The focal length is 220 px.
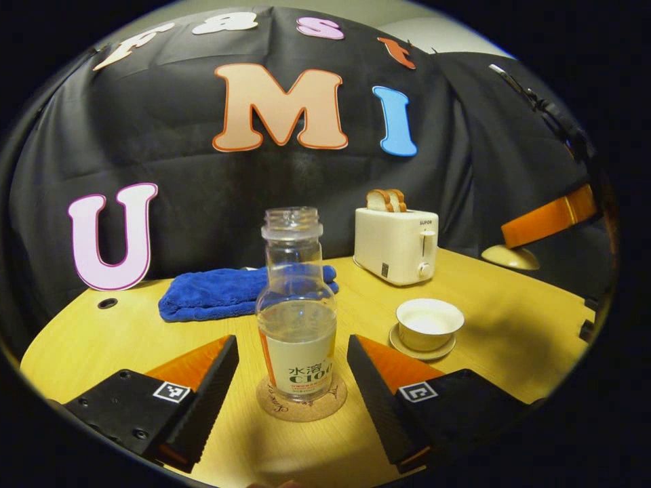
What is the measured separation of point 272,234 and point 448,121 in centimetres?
85.4

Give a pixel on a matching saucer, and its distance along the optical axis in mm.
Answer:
(426, 354), 205 mm

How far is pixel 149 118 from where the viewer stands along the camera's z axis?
11.80 inches

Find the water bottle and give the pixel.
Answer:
(296, 308)

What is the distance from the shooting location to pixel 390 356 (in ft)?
0.365

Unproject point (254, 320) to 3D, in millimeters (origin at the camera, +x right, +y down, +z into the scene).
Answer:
(-104, 133, 295)

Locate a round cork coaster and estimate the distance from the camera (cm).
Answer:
(300,402), 13.9 cm

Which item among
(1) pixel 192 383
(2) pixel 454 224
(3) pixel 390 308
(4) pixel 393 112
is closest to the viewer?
(1) pixel 192 383

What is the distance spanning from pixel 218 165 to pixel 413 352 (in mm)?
529

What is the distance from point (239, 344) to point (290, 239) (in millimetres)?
214

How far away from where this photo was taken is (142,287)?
363mm

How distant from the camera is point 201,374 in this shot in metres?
0.077

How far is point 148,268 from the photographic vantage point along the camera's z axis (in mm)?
355

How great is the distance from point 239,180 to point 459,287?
563 millimetres

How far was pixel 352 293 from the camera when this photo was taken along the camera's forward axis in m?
0.402

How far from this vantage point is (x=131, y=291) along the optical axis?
0.333 meters

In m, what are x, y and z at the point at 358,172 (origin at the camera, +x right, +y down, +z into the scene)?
(0.097, -0.225, 0.573)

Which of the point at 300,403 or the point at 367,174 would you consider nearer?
the point at 300,403

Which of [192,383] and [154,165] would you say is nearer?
[192,383]

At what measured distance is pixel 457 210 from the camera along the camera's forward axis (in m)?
0.645
